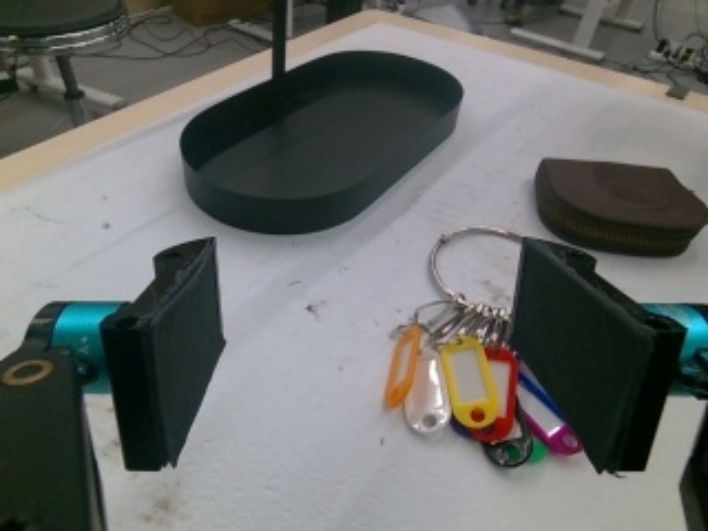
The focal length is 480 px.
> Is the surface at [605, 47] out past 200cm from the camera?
yes
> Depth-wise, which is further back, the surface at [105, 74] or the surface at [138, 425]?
the surface at [105, 74]
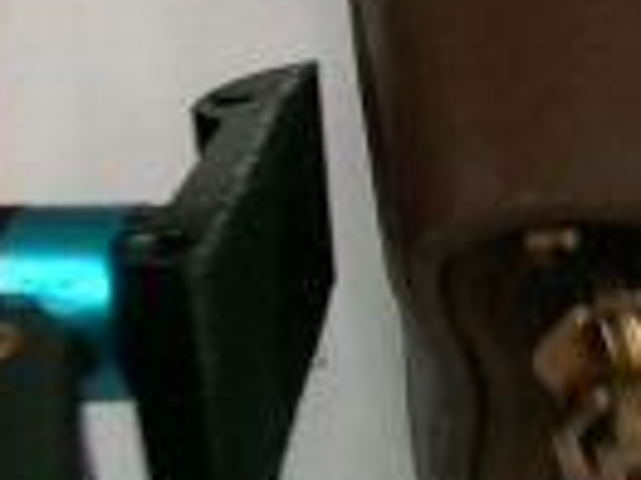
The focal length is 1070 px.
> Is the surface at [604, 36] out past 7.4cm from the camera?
yes
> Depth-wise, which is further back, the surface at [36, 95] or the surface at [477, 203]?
the surface at [36, 95]
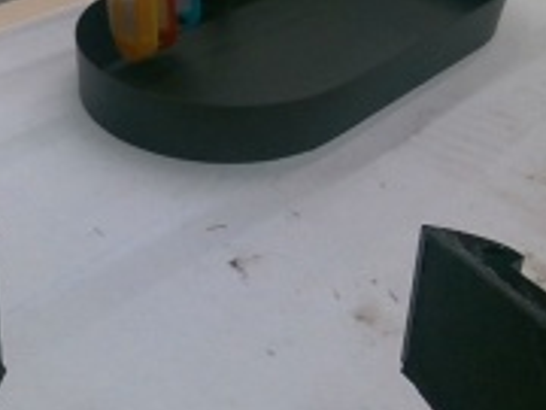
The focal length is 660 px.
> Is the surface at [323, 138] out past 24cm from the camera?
yes
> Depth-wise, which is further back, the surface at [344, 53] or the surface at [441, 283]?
the surface at [344, 53]
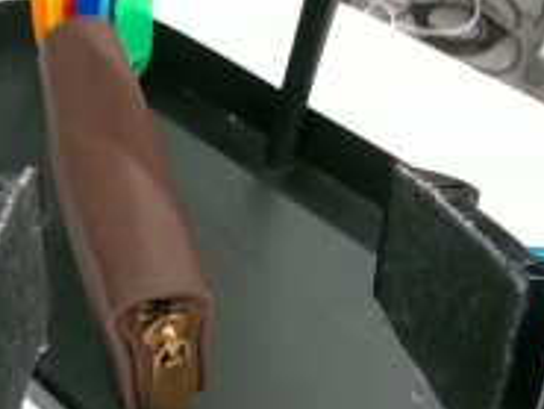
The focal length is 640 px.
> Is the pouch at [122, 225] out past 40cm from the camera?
no
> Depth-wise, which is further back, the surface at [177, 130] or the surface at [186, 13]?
the surface at [186, 13]
